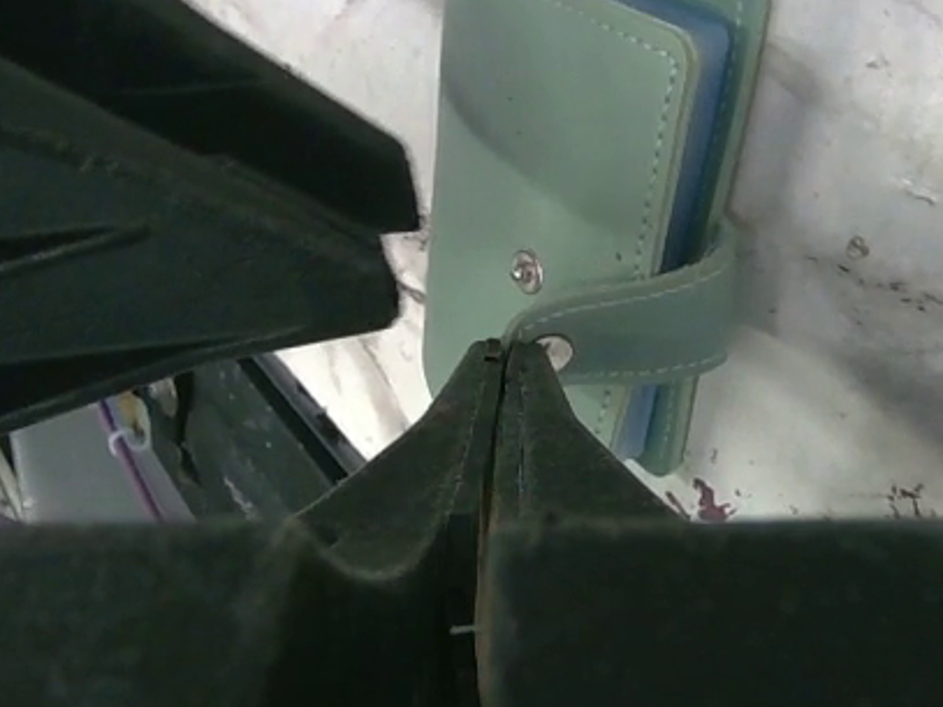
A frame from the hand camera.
What is the distance between the camera and the wallet located at (601, 56)?
Options: 0.549 m | 0.283 m | 0.146 m | 1.062 m
0.146 m
The wallet located at (601, 56) sideways from the fingers: how far? (Unit: meters)
Right: 0.014 m.
